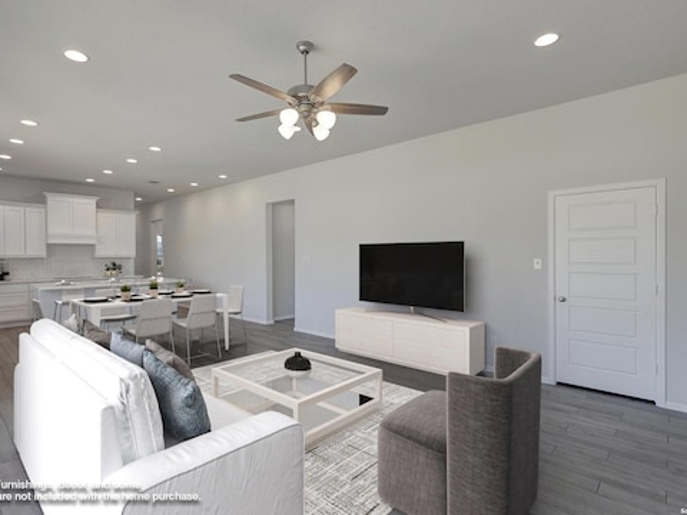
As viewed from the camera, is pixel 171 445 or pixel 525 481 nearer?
pixel 171 445

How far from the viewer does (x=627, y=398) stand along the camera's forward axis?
352 centimetres

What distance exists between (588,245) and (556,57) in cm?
174

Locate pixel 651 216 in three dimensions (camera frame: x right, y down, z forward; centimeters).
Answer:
(266, -35, 339)

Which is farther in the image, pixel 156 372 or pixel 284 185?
pixel 284 185

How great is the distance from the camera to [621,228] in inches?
139

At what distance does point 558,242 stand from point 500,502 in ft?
9.45

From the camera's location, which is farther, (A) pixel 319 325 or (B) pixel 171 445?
(A) pixel 319 325

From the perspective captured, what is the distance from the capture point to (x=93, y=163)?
5.85m

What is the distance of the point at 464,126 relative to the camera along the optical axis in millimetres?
4407

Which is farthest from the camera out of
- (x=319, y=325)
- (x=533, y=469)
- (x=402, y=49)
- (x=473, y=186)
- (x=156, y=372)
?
(x=319, y=325)

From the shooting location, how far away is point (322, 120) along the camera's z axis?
252 cm

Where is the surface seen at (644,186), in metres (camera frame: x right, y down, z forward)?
(2.62, -0.62, 3.41)

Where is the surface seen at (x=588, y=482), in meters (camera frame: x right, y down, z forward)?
(1.42, 1.31, 2.26)

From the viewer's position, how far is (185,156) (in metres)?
5.47

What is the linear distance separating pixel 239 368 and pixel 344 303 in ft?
8.93

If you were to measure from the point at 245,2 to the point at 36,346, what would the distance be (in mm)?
2306

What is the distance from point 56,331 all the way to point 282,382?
70.0 inches

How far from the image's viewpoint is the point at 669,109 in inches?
130

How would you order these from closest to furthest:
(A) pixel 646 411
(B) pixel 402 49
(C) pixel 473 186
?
1. (B) pixel 402 49
2. (A) pixel 646 411
3. (C) pixel 473 186

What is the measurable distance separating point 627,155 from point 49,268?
30.3 feet

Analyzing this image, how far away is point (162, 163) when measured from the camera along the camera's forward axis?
5.89 m

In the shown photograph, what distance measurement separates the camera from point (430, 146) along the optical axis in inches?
186
